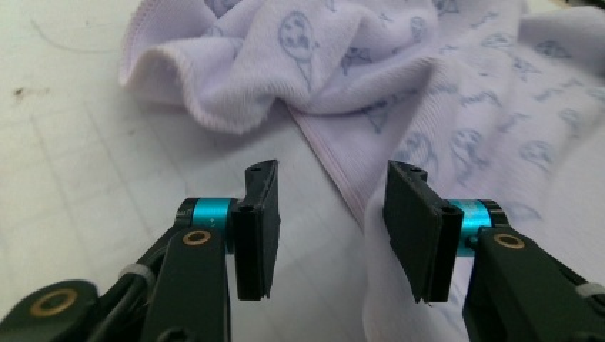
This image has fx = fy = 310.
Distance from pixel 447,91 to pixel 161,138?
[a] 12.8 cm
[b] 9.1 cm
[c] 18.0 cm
[a]
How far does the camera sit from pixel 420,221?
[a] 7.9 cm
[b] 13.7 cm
[a]
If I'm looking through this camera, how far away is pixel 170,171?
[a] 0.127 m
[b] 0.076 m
[a]
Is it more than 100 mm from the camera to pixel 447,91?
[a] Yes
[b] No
[a]
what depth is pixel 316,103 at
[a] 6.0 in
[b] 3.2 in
[a]
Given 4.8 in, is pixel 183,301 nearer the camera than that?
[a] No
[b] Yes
[b]
